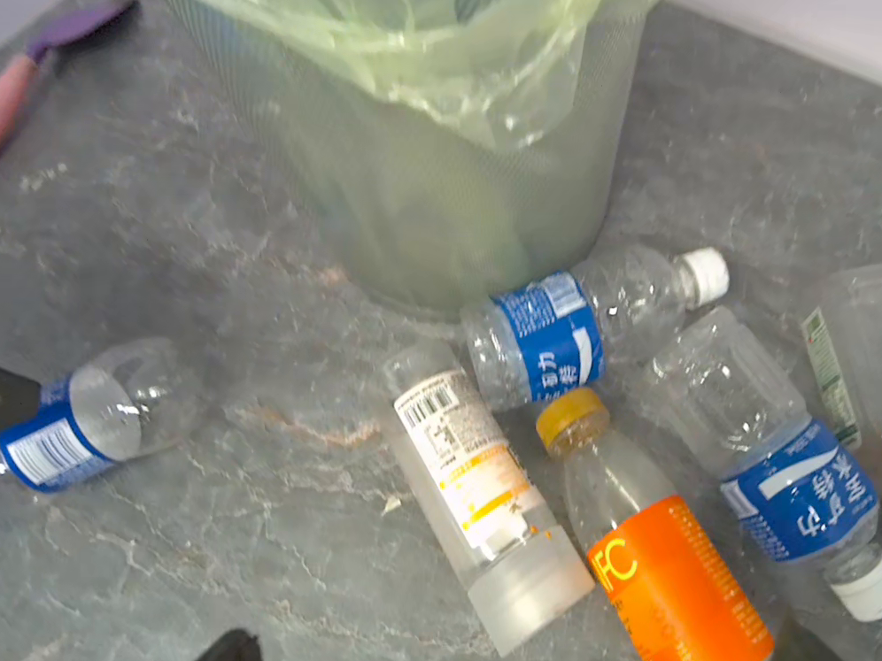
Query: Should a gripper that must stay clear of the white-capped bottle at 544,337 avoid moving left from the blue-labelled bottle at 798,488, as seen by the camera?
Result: yes
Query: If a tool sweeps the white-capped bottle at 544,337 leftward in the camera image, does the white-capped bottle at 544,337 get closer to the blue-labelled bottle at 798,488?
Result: no
